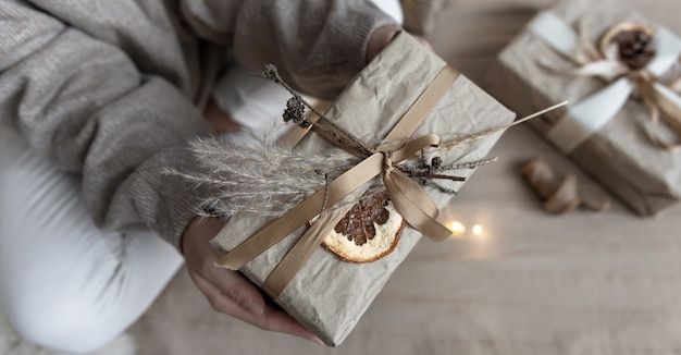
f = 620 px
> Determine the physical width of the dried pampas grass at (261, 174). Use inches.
Approximately 2.6 in.
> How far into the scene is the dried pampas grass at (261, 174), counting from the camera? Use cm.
It's roughly 52.5 cm from the lens.
